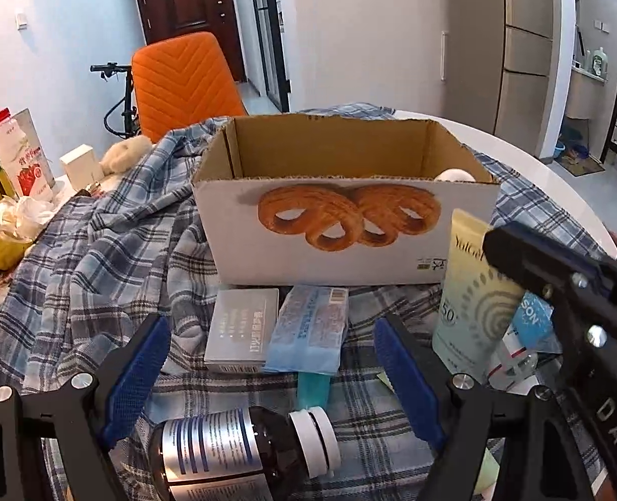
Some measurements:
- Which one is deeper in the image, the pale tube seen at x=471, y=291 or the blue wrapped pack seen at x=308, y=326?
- The blue wrapped pack
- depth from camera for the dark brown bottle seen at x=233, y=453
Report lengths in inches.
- 4.3 in
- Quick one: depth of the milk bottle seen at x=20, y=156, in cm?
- 31.1 cm
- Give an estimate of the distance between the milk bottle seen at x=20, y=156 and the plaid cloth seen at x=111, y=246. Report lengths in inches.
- 11.6 in
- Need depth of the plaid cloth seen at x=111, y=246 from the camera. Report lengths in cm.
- 26.4 cm
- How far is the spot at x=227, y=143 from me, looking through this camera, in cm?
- 26.7 cm
